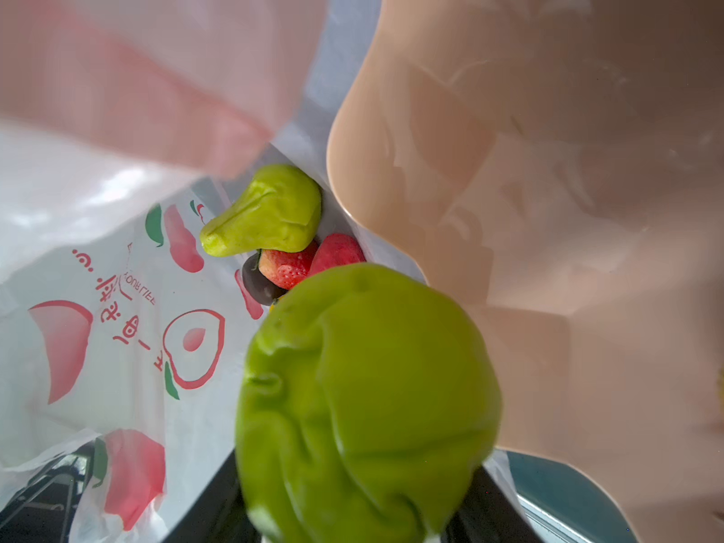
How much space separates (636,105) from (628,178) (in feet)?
0.063

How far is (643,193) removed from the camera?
0.300 ft

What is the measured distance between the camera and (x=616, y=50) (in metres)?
0.075

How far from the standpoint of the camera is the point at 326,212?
0.241 meters

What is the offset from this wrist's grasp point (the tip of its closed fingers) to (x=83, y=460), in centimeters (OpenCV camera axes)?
(-15.7, 5.6, 7.6)

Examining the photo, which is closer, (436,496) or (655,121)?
(436,496)

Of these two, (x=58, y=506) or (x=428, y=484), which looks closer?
(x=428, y=484)

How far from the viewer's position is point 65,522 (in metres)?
0.158

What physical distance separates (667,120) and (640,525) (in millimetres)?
109

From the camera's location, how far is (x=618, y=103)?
0.268ft

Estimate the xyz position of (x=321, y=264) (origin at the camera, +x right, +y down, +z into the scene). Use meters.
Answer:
(-0.030, -0.005, 0.223)

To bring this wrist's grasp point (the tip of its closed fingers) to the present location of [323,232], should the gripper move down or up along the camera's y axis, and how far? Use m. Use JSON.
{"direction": "up", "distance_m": 0.079}

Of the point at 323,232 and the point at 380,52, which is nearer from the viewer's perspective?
the point at 380,52

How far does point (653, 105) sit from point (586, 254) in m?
0.044

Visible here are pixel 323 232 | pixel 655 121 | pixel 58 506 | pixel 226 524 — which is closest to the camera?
pixel 226 524

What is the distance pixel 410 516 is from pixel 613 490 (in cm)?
8.8

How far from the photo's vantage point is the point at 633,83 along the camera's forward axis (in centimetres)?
7.8

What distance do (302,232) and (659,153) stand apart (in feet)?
0.631

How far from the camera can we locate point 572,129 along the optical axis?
0.291 feet

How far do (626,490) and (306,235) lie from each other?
204 millimetres

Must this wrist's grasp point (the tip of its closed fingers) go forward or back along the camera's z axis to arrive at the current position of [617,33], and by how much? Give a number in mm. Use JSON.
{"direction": "back", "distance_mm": 22}

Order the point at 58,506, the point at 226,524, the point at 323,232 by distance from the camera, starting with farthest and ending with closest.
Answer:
1. the point at 323,232
2. the point at 58,506
3. the point at 226,524

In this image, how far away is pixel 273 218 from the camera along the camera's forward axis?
0.721ft

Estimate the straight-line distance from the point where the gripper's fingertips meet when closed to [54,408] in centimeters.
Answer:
19.7

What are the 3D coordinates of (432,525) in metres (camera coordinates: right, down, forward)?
(0.013, 0.044, 0.059)

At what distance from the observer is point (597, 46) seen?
2.96 inches

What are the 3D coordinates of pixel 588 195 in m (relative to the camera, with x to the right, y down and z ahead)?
(0.069, -0.022, 0.097)
